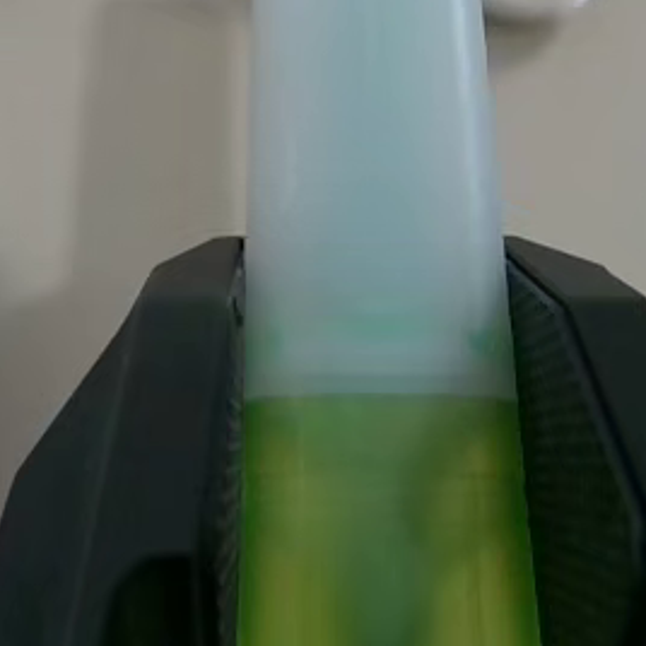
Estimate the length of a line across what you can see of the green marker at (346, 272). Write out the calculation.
Real size ≈ 2.3 cm
Endpoints: (247, 272), (502, 272)
Size in pixels = 502 - 247 = 255 px
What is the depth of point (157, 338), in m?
0.074
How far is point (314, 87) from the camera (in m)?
0.094
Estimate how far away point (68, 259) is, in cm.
12.7
